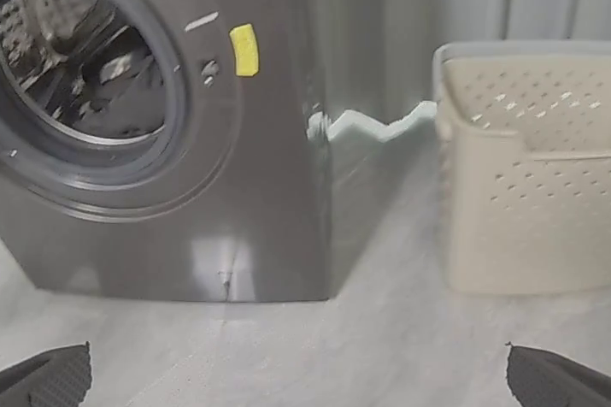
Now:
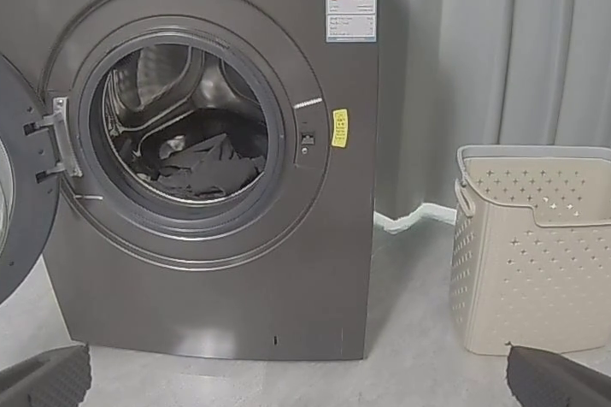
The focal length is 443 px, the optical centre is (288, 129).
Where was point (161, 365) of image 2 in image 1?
[118, 311]
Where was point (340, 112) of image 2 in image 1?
[242, 30]
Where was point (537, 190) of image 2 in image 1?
[542, 96]
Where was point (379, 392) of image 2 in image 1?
[346, 338]
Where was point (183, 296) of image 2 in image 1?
[122, 244]
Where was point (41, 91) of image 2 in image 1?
out of view
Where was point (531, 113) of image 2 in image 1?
out of view
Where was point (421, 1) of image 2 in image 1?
out of view
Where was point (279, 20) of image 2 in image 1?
out of view
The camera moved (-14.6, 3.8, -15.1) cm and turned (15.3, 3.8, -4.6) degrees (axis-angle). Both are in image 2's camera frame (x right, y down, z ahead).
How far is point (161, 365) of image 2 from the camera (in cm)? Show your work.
Same point in image 1: (118, 311)
Lens distortion: too large to triangulate
Depth by eye: about 78.2 cm
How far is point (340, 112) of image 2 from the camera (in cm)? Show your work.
Same point in image 1: (242, 30)
Lens distortion: small
Without the rotation = (242, 30) rotated by (-15.3, -3.8, 4.6) degrees = (217, 145)
Shift in x = 217 - 340 = -123 px
Pixels from centre = 217 - 288 = -71 px
Depth = (focal length * move right - pixels from centre * move ahead) / shift = (443 * (-14.6) - (-71) * (-15.1)) / (-123) = (-6467.8 - 1072.1) / (-123) = -7539.9 / (-123) = 61.3 cm
